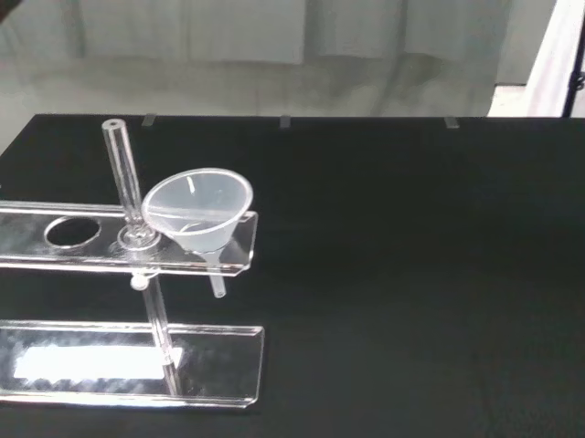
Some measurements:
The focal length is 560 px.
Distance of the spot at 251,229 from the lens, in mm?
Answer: Around 489 mm.
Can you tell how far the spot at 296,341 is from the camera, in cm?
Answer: Around 61.5 cm.
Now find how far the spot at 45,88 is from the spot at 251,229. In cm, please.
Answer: Around 102.7 cm.
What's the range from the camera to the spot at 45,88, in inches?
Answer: Around 51.4 in.
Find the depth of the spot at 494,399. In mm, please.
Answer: Around 559 mm.
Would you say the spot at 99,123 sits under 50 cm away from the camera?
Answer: Nope.
